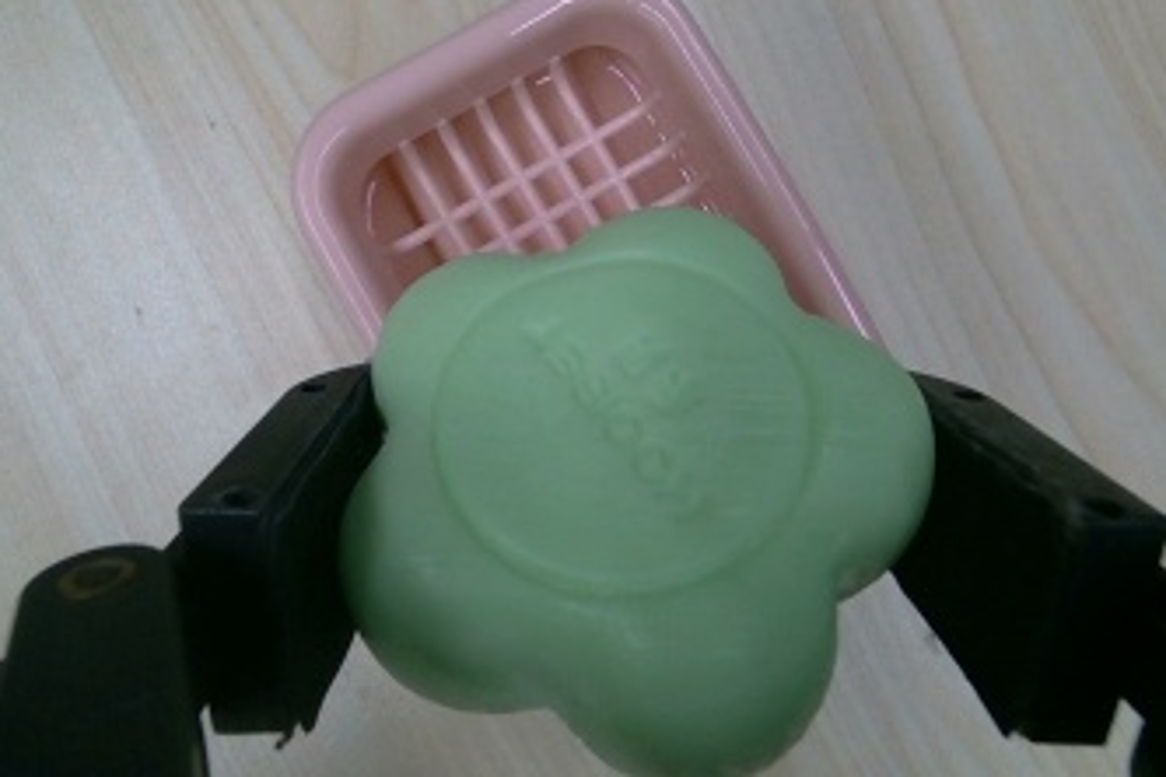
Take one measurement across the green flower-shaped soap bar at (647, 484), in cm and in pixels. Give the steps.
Physical size ≈ 5.3 cm
Edges: (377, 386), (880, 570)
Size in pixels = √((880 - 377)² + (570 - 386)²) = 536 px
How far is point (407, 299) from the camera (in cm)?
8.4
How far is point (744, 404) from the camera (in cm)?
7.1
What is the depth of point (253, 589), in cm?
6.5
